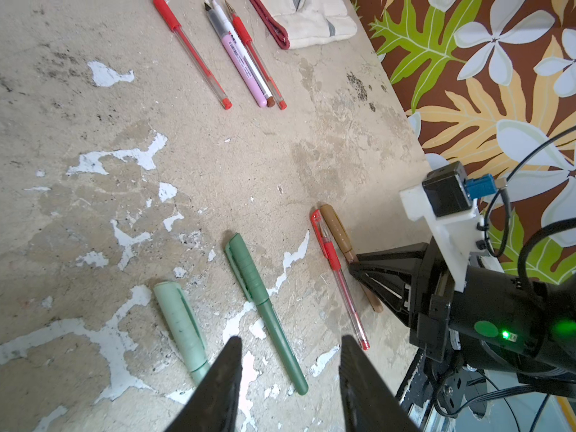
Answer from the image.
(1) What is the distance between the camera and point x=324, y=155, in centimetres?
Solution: 32.3 centimetres.
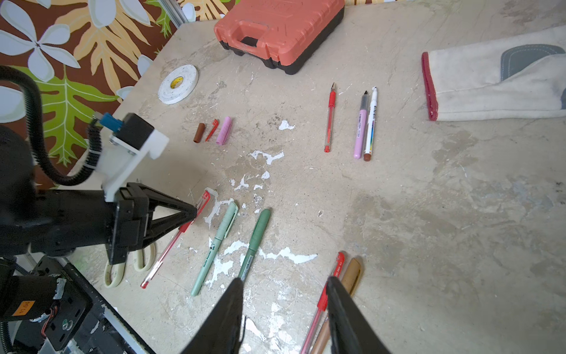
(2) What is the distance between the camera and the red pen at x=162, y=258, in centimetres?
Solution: 33.5 centimetres.
